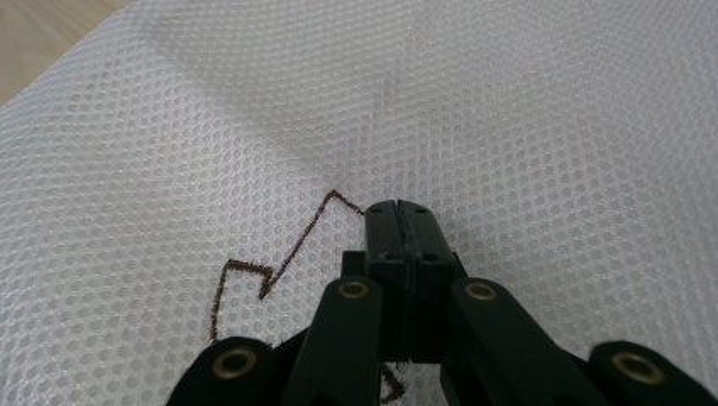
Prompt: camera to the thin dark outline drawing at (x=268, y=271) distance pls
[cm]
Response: 12.8 centimeters.

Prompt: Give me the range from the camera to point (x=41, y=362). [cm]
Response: 9.8 centimeters.

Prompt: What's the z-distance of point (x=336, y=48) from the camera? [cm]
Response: 15.5 centimeters.

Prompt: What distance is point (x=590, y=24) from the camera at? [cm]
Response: 14.5 centimeters.

